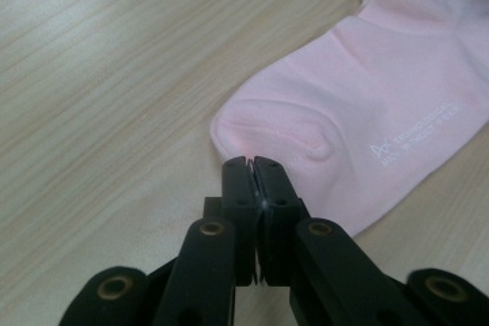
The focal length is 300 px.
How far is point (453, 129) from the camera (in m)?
0.122
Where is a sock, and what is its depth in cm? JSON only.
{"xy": [375, 102], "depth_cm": 12.9}
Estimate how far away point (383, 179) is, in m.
0.109
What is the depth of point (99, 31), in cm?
15.6
